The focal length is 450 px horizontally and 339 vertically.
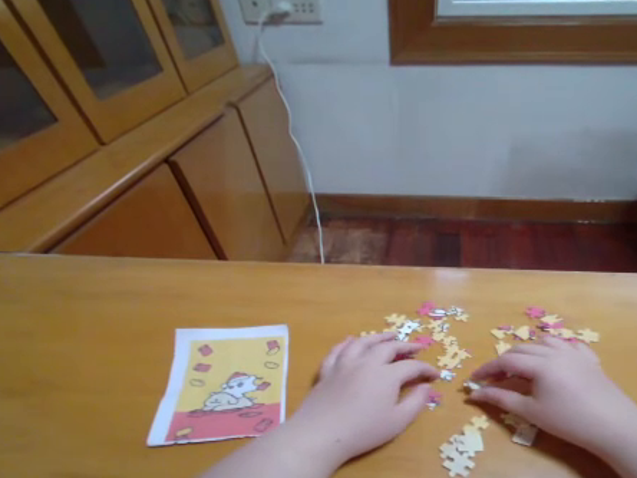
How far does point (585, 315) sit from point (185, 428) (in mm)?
415

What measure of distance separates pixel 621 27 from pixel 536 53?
9.59 inches

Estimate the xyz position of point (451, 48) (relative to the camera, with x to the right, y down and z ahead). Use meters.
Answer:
(0.413, -0.756, 1.459)

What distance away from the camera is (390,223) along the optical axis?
6.286 feet

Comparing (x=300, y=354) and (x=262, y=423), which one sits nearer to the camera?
(x=262, y=423)

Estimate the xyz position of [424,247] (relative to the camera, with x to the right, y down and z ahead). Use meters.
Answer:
(0.424, 0.046, 1.773)

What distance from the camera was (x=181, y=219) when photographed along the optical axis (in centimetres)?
104.5

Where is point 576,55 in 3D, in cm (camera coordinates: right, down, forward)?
(79.8, -74.8, 141.2)

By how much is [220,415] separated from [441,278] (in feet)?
0.994

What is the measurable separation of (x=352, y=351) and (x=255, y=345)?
0.357 ft

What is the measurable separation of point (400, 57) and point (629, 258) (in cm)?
140.3

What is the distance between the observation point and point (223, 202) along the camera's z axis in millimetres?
1270

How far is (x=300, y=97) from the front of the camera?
171.3 centimetres

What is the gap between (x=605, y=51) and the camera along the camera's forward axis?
138.6cm

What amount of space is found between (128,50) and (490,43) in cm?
103.8

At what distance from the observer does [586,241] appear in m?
1.782

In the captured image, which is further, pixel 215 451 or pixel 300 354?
pixel 300 354

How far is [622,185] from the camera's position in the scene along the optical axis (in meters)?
1.638

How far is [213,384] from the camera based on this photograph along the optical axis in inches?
16.33

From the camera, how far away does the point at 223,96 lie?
1.325 meters
